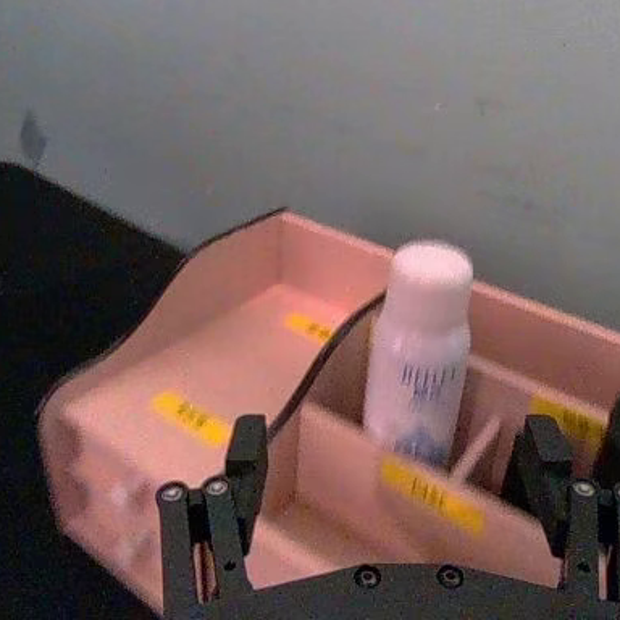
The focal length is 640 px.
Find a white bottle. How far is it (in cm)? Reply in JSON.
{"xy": [422, 330], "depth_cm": 26.4}
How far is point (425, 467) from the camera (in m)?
0.28
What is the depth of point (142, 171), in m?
0.67
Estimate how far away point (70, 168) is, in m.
0.77
